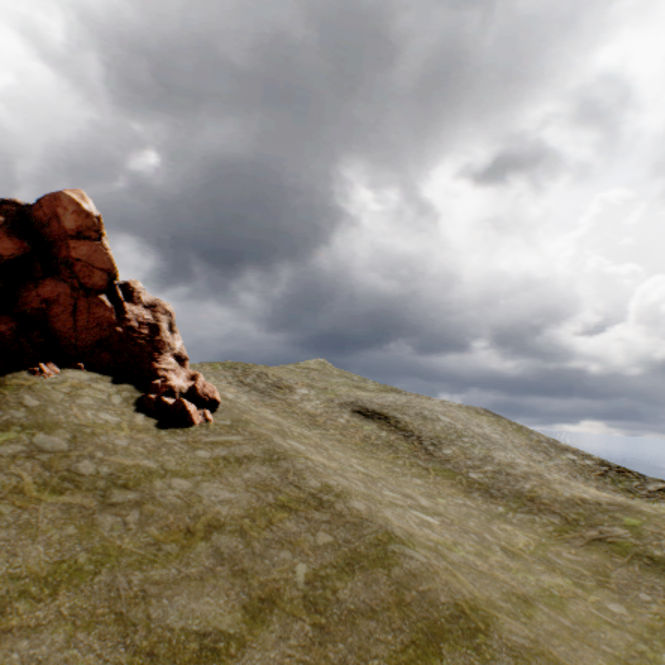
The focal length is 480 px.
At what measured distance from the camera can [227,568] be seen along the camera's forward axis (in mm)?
12919

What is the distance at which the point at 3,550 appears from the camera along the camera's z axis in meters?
11.5

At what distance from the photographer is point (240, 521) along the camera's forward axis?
14916mm

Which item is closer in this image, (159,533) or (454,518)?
(159,533)

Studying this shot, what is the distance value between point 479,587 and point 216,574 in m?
8.35

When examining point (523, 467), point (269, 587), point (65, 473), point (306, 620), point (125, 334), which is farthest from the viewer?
point (523, 467)

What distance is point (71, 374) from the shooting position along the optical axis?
20.9m

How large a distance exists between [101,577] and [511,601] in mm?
12271

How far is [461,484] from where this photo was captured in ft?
103

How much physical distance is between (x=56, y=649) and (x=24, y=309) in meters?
15.7

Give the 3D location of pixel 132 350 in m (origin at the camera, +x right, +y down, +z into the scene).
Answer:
(-9.68, 1.00, 23.73)

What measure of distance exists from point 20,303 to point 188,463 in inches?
432

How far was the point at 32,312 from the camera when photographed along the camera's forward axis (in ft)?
69.7

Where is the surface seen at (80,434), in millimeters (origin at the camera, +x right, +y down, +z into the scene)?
(-8718, 3628, 16868)

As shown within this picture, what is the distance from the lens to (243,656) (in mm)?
10470

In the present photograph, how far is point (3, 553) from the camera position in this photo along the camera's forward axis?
11.4 metres

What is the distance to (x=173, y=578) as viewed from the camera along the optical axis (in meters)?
12.1

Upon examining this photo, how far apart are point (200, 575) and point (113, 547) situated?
2407mm

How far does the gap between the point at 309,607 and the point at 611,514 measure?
23280 millimetres

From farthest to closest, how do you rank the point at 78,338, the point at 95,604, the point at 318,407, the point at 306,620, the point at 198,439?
the point at 318,407 > the point at 78,338 > the point at 198,439 > the point at 306,620 > the point at 95,604

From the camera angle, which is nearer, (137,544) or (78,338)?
(137,544)

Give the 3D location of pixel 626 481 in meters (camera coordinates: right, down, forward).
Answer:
(29.90, 15.30, 47.12)
